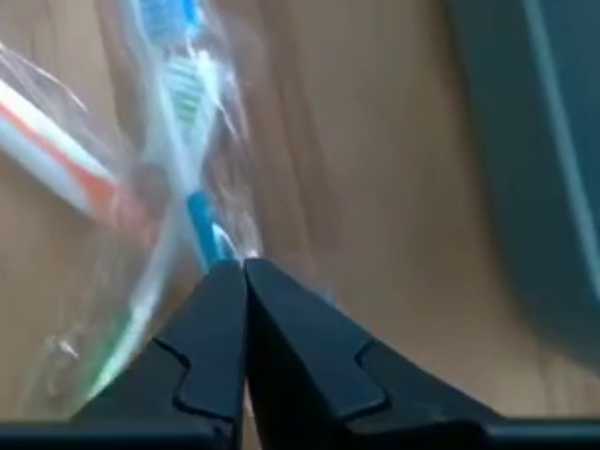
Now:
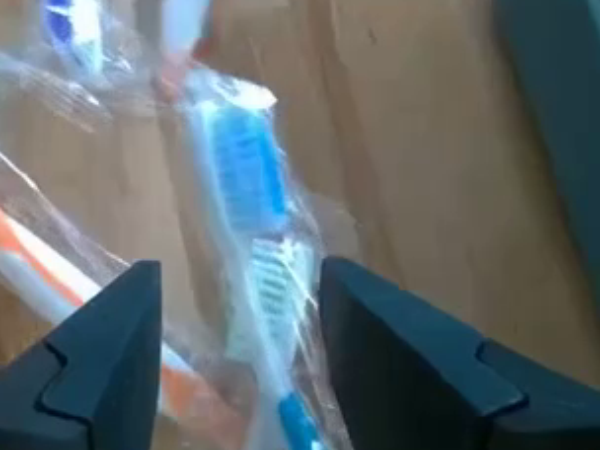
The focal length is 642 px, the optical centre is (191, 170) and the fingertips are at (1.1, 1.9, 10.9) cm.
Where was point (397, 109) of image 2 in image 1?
out of view
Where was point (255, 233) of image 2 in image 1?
[170, 46]
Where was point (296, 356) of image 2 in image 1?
[204, 159]
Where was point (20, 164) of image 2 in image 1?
out of view
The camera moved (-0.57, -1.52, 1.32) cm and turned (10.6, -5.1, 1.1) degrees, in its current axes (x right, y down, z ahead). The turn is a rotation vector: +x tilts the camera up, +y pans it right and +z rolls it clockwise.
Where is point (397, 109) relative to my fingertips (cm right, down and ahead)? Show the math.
Same point in image 1: out of view, so can't triangulate
Estimated depth ~ 17.1 cm
Right of the camera = (x - centre x) * depth / focal length = (397 - 191) * 17.1 / 642 = 5.5 cm
Down from the camera = (y - centre y) * depth / focal length = (109 - 170) * 17.1 / 642 = -1.6 cm
Offset = (right, down, depth) - fingertips = (5.5, -1.6, 17.1) - (1.1, 1.9, 10.9) = (4.4, -3.5, 6.2) cm
Is that point where the fingertips would close? no
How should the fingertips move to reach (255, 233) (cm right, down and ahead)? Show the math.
Same point in image 1: (170, 46)
Lens distortion: small
Corrected for the turn = (170, 46) rotated by (-10.6, 5.1, -1.1) degrees = (226, 166)
Parallax in y = 166 - 233 = -67 px
Pixels from centre = 166 - 170 = -4 px
Depth = (focal length * move down - pixels from centre * move ahead) / parallax = (642 * (-1.52) - (-4) * 1.32) / (-67) = (-975.84 - (-5.28)) / (-67) = -970.56 / (-67) = 14.5 cm
Right of the camera = (x - centre x) * depth / focal length = (255 - 191) * 14.5 / 642 = 1.4 cm
Down from the camera = (y - centre y) * depth / focal length = (233 - 170) * 14.5 / 642 = 1.4 cm
Offset = (right, down, depth) - fingertips = (1.4, 1.4, 14.5) - (1.1, 1.9, 10.9) = (0.3, -0.5, 3.6) cm
Is that point where the fingertips would close? no
